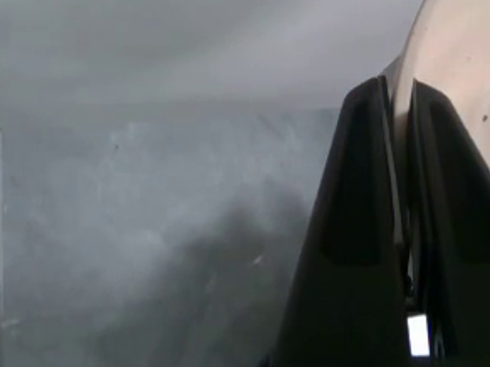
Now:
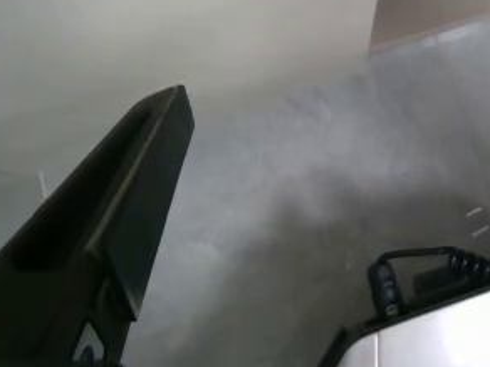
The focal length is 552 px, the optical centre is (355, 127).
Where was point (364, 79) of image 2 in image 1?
[330, 113]
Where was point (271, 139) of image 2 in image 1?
[236, 149]
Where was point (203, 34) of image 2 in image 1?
[258, 55]
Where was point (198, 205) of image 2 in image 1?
[156, 195]
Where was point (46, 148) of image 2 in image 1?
[47, 114]
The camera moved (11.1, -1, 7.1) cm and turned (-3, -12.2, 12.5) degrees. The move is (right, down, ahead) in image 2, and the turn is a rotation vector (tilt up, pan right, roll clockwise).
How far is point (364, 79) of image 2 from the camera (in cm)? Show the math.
In image 1: (330, 113)
Lens distortion: small
Without the rotation = (330, 113) rotated by (3, 12.2, -12.5) degrees = (442, 77)
Shift in x = 442 − 364 = 78 px
Pixels from centre = 442 − 355 = 87 px
Depth = (focal length × move right − pixels from centre × move ahead) ÷ shift = (552 × 11.1 − 87 × 7.1) ÷ 78 = (6127.2 − 617.7) ÷ 78 = 5509.5 ÷ 78 = 70.6 cm
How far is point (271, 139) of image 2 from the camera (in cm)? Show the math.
In image 1: (236, 149)
Lens distortion: small
Without the rotation = (236, 149) rotated by (3, 12.2, -12.5) degrees = (359, 132)
Shift in x = 359 − 271 = 88 px
Pixels from centre = 359 − 355 = 4 px
Depth = (focal length × move right − pixels from centre × move ahead) ÷ shift = (552 × 11.1 − 4 × 7.1) ÷ 88 = (6127.2 − 28.4) ÷ 88 = 6098.8 ÷ 88 = 69.3 cm
